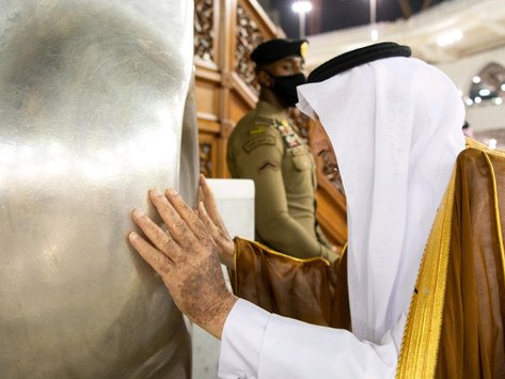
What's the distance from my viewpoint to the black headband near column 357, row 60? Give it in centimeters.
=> 120.6 cm
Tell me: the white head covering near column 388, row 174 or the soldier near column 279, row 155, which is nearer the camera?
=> the white head covering
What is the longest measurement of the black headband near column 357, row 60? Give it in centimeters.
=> 20.1 cm
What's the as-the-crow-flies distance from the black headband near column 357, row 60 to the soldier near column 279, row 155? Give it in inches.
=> 30.1 in
